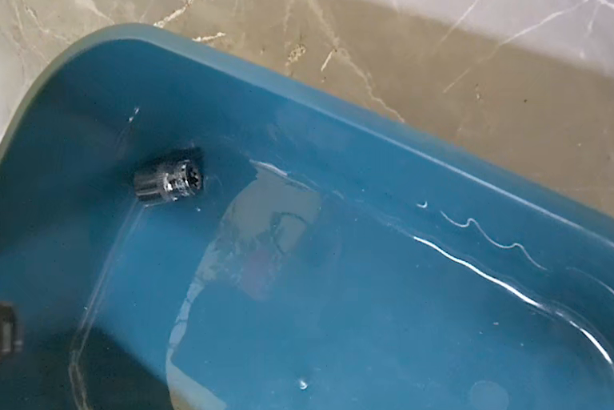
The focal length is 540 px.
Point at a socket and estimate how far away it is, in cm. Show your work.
Location: (169, 179)
Edges: (133, 188), (201, 170)
Span in the image = √((201 − 133)² + (188 − 170)²) = 70 px
Physical span ≈ 3.2 cm
Distance = focal length × physical span / span in the image = 540 × 3.2 / 70 = 24.7 cm
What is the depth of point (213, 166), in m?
0.236
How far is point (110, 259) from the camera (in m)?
0.248
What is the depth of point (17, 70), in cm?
30.6
